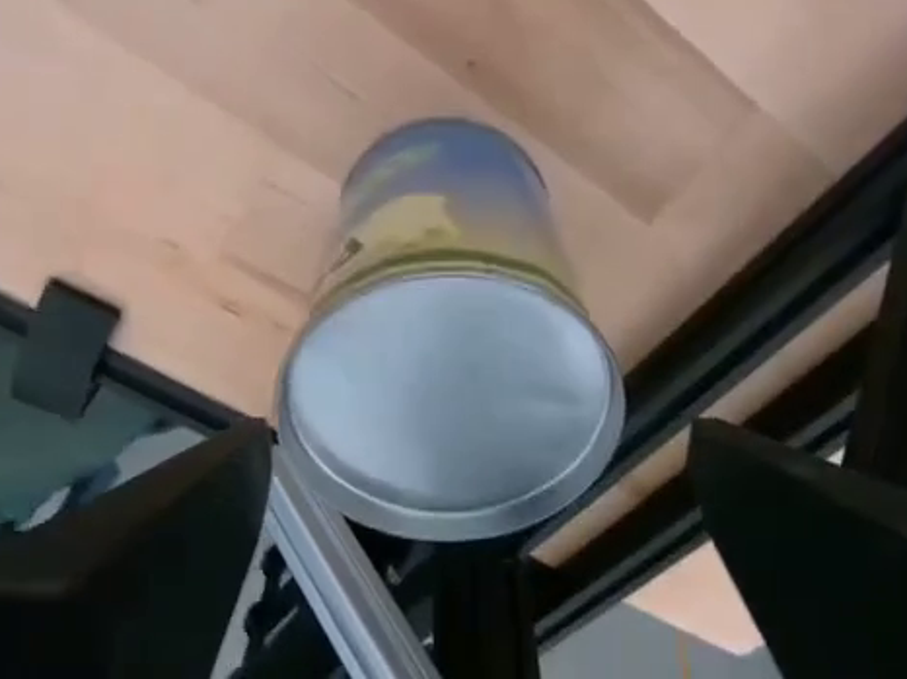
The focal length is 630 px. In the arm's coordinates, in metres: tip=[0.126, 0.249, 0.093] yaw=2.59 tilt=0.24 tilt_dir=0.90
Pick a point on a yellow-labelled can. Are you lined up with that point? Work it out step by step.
Yellow-labelled can: pixel (444, 349)
Spot straight below the gripper: (490, 418)
Offset right in the image ~ -0.008 m
Offset up in the image ~ 0.015 m
Image right, in the arm's axes = (cos(yaw), sin(yaw)) = (cos(2.59), sin(2.59)) = (-0.852, 0.524)
Image up, in the arm's axes = (-sin(yaw), cos(yaw)) = (-0.524, -0.852)
Move = offset right * image right + offset up * image up = -0.008 * (-0.852, 0.524) + 0.015 * (-0.524, -0.852) = (-0.001, -0.017) m
Target = tip + move = (0.126, 0.249) + (-0.001, -0.017) = (0.125, 0.232) m
Length of the move = sqrt((-0.001)**2 + (-0.017)**2) = 0.017 m
Lined up (within 0.02 m)? 0.017 < 0.02, so yes
